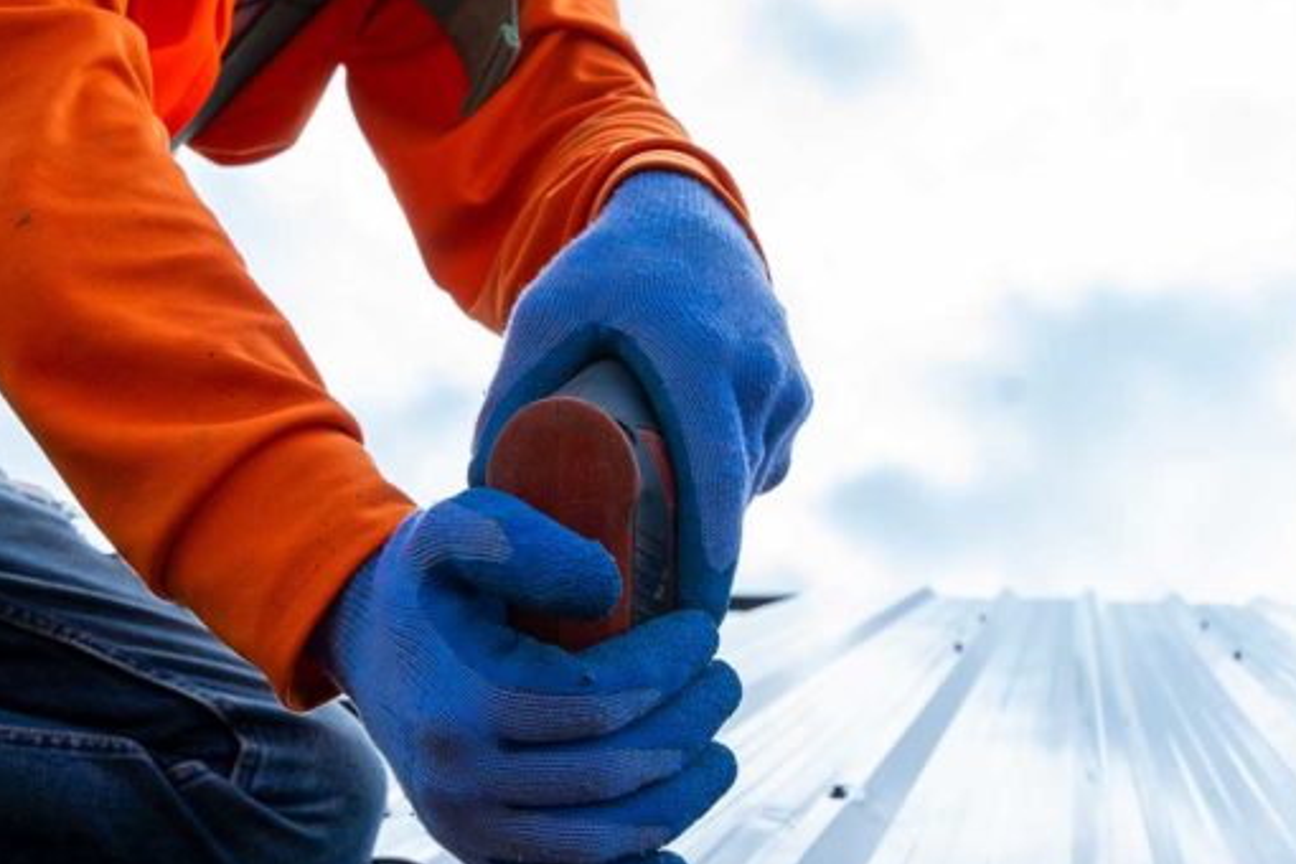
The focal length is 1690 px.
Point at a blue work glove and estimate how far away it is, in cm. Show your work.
Pixel: (674, 346)
Edges: (613, 196), (722, 613)
Apparent size = √((722 - 613)² + (613 - 196)²) = 431 px
Physical size ≈ 14.5 cm
Distance = focal length × physical size / apparent size = 1690 × 14.5 / 431 = 56.9 cm
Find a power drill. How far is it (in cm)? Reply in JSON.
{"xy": [628, 522], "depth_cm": 49.1}
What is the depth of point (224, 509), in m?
0.502
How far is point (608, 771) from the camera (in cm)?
49.4
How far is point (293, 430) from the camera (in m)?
0.504
